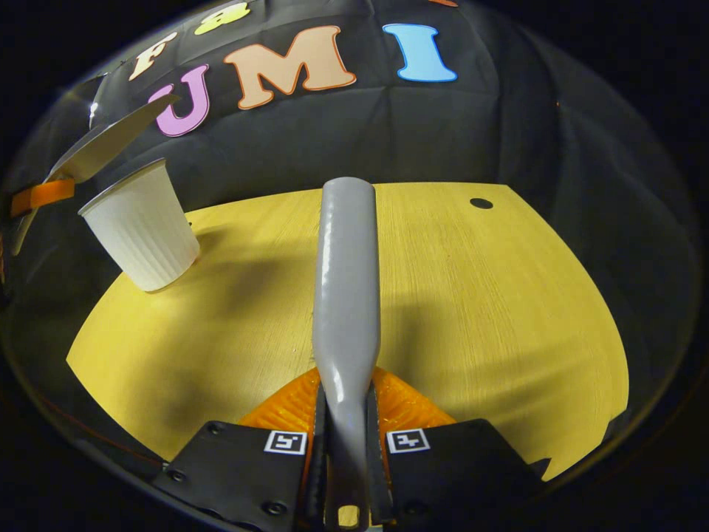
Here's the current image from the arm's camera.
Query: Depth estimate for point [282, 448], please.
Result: Maybe 5.3 cm.
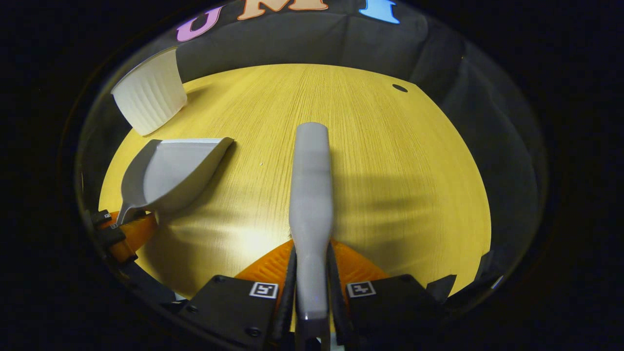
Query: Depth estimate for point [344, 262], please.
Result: Maybe 10.2 cm.
